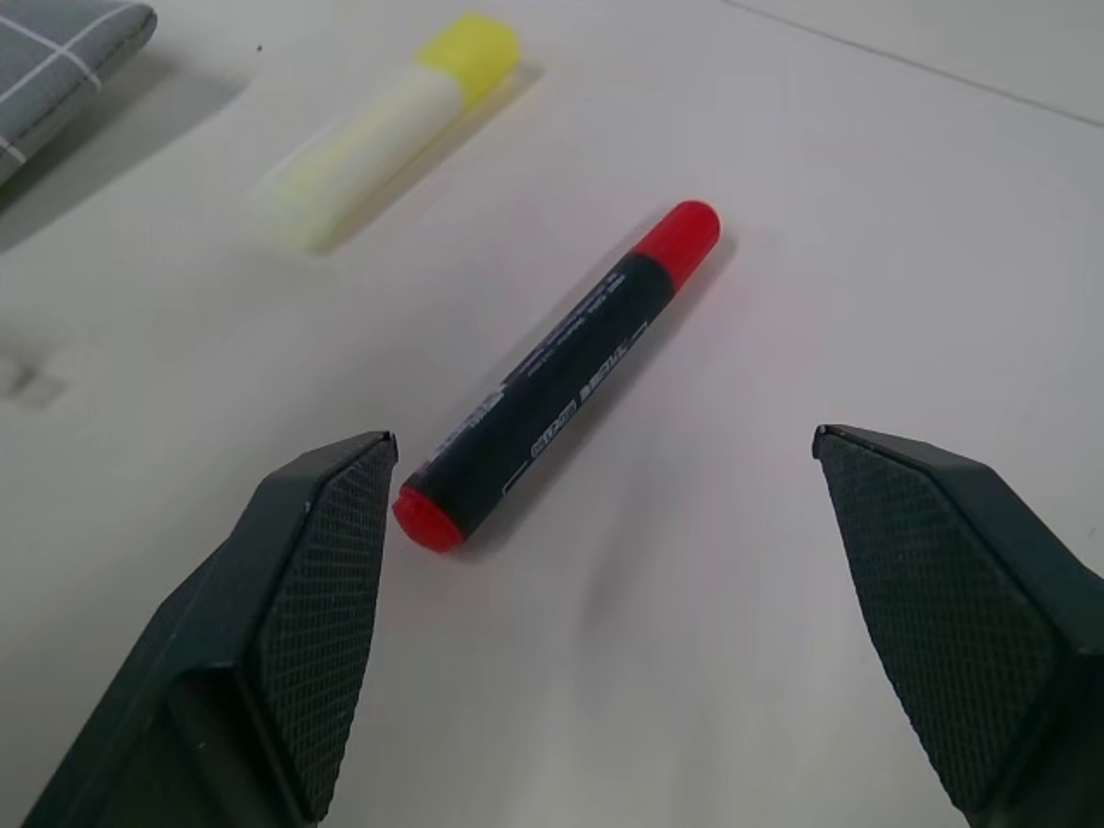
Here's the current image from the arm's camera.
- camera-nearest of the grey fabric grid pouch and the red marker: the red marker
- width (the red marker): 1.8 centimetres
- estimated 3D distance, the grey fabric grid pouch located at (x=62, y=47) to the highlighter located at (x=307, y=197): 10.6 centimetres
